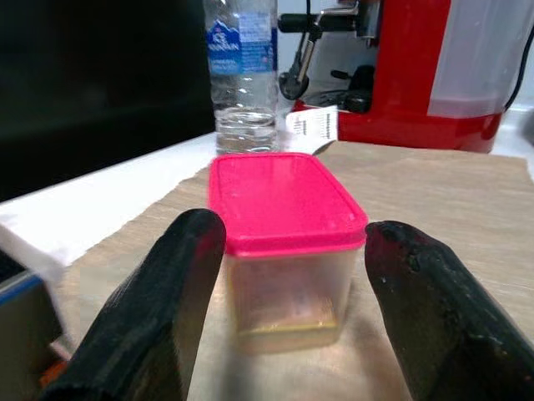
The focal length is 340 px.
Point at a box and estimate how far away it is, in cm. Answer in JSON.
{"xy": [288, 226], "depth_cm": 11.9}
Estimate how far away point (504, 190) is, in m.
0.29
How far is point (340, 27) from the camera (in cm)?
44.1
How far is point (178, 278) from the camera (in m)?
0.06
